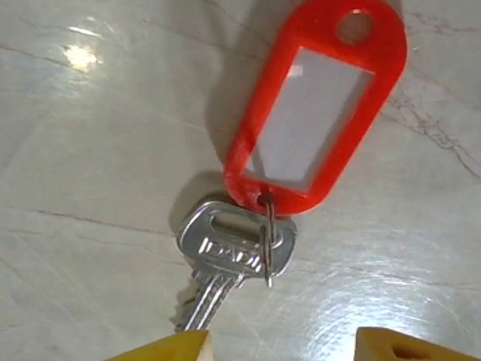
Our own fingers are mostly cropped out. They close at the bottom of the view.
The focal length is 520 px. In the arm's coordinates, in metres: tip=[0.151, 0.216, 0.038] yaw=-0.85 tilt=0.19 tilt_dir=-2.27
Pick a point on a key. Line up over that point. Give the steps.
Key: at (219, 233)
Going straight down, the gripper lands at: (276, 246)
Gap right in the picture: about -0.012 m
Gap up in the picture: about 0.004 m
Picture right, in the arm's axes = (cos(yaw), sin(yaw)) = (cos(-0.85), sin(-0.85)) = (0.660, -0.751)
Picture up, in the arm's axes = (-sin(yaw), cos(yaw)) = (0.751, 0.660)
Move = gap right * picture right + gap up * picture up = -0.012 * (0.660, -0.751) + 0.004 * (0.751, 0.660) = (-0.005, 0.012) m
Target = tip + move = (0.151, 0.216) + (-0.005, 0.012) = (0.146, 0.228) m
Distance to move = sqrt((-0.005)^2 + 0.012^2) = 0.013 m
Lined up before the move (within 0.02 m)? 0.013 < 0.02, so yes
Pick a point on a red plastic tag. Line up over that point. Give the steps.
Red plastic tag: at (322, 91)
Going straight down, the gripper lands at: (276, 246)
Gap right in the picture: about 0.010 m
Gap up in the picture: about 0.038 m
Picture right, in the arm's axes = (cos(yaw), sin(yaw)) = (cos(-0.85), sin(-0.85)) = (0.660, -0.751)
Picture up, in the arm's axes = (-sin(yaw), cos(yaw)) = (0.751, 0.660)
Move = gap right * picture right + gap up * picture up = 0.010 * (0.660, -0.751) + 0.038 * (0.751, 0.660) = (0.035, 0.018) m
Target = tip + move = (0.151, 0.216) + (0.035, 0.018) = (0.186, 0.234) m
Distance to move = sqrt(0.035^2 + 0.018^2) = 0.039 m
Lined up before the move (within 0.02 m)? 0.039 >= 0.02, so no
